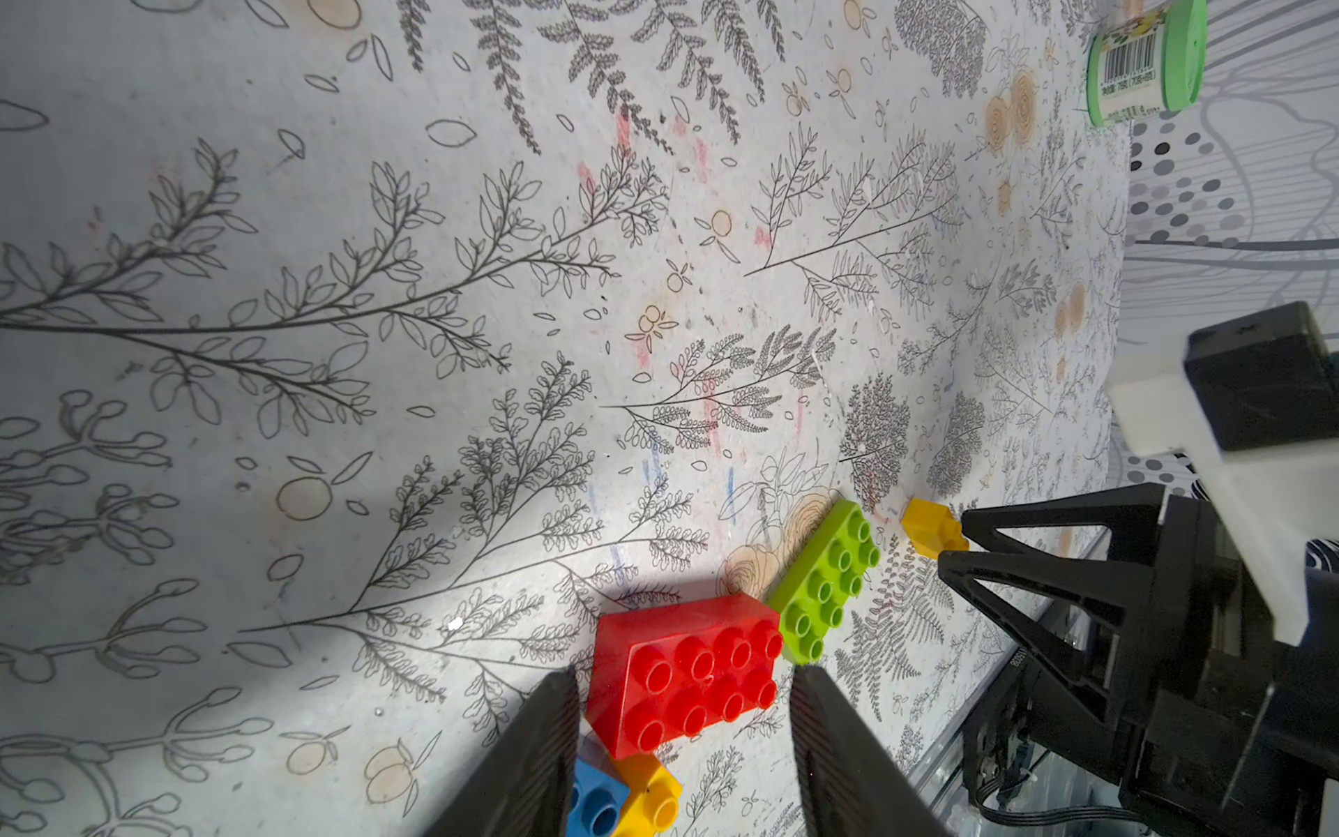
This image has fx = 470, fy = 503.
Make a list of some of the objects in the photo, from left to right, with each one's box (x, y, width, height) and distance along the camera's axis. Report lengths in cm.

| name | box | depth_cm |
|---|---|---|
| blue toy brick | [567, 759, 63, 78] | 12.8 |
| red toy brick | [587, 594, 196, 165] | 13.7 |
| yellow toy brick | [612, 754, 71, 83] | 13.9 |
| green toy brick | [768, 500, 113, 164] | 19.3 |
| green-lidded plastic container | [1087, 0, 120, 127] | 32.3 |

